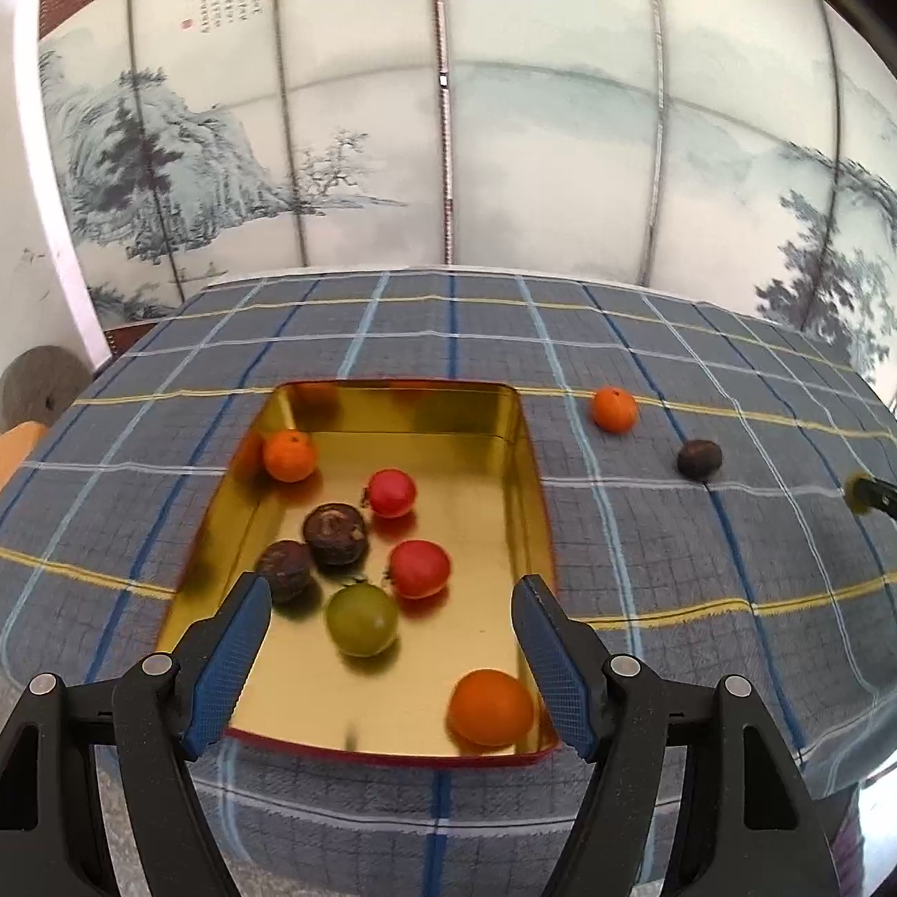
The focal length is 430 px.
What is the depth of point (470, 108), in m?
0.649
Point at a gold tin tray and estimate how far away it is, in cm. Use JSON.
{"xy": [457, 437], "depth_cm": 31.4}
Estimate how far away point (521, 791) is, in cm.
14.3
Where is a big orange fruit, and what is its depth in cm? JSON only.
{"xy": [615, 409], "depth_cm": 29.5}
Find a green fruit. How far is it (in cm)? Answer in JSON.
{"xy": [361, 615], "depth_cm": 18.6}
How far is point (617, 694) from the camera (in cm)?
6.4
